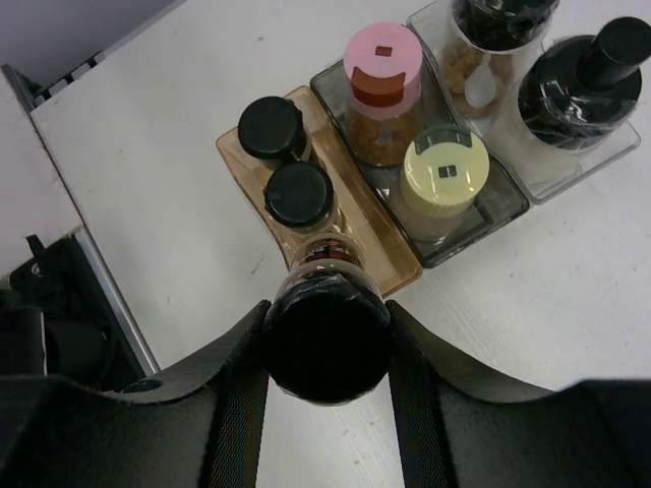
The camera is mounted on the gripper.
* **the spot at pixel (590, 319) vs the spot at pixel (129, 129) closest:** The spot at pixel (590, 319).
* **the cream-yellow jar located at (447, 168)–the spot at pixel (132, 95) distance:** 317mm.
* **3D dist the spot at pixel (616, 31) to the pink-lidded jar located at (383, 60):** 112mm.
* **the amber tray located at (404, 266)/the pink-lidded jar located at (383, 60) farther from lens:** The amber tray.
